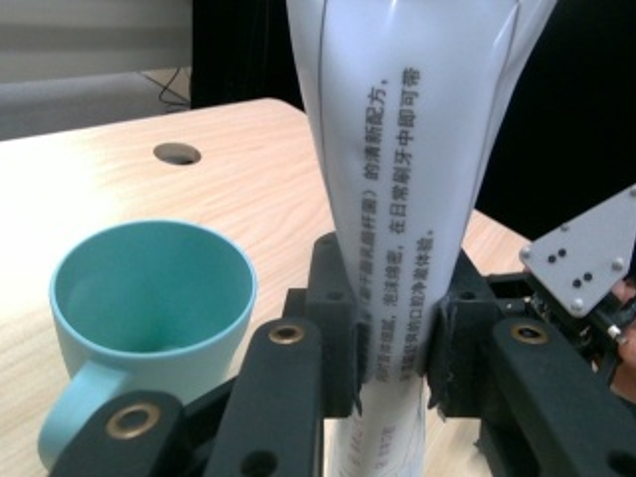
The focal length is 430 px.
Compare the depth of the surface at column 426, row 239 and the surface at column 148, row 94; which is closer to the camera?
Answer:
the surface at column 426, row 239
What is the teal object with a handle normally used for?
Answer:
It is normally used for holding drinks.
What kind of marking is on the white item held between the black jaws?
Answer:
Printed Chinese characters
Distance from the cup at column 146, row 307 to the surface at column 98, row 285? (Unit: centimetres)
Answer:
approximately 3.5 centimetres
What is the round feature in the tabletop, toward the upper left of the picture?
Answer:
A hole in the table
Looking at this photo, is the white toothpaste tube at column 408, row 167 farther from the camera than the cup at column 146, row 307? Return a boolean.
Answer:
false
